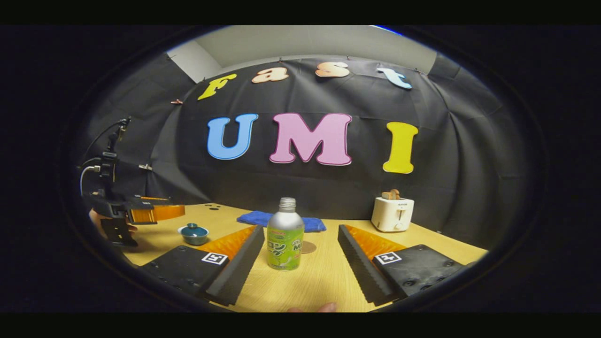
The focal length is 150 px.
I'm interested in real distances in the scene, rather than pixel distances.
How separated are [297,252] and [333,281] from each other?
0.321 feet

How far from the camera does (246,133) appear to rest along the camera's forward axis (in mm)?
699

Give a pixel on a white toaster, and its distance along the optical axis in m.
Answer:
(392, 214), 0.448 m

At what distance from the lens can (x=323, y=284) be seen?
0.638 ft

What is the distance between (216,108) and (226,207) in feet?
2.222

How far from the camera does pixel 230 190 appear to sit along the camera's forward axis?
0.726 metres

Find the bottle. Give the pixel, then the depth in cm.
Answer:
(284, 234), 22.2 cm

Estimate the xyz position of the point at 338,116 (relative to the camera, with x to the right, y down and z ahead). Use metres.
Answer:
(0.170, -0.294, 0.634)

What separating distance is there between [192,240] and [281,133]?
23.81 inches

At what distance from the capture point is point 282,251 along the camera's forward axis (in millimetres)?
225

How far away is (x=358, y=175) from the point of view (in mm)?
631

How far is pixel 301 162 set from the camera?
0.671 metres

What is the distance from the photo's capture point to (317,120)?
2.140 feet

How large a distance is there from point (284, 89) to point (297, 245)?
0.781m

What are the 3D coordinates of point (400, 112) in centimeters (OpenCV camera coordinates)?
(50.7, -34.7, 58.4)

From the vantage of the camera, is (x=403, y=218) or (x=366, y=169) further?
(x=366, y=169)

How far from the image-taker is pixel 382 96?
599 millimetres

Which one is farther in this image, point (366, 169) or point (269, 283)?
point (366, 169)

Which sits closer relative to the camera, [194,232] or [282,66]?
[194,232]
